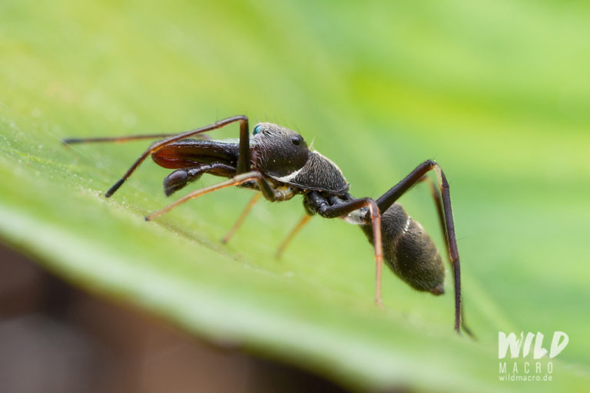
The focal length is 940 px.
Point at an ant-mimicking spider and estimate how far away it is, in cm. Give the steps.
Location: (318, 189)
Edge pixels: (63, 140), (456, 251)
Apparent size = √((456 − 63)² + (251 − 140)²) = 408 px
Physical size ≈ 1.1 cm
Depth = focal length × physical size ÷ apparent size = 940 × 1.1 ÷ 408 = 2.5 cm
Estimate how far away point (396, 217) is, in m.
0.025
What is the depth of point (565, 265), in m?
0.025
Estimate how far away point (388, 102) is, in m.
0.032
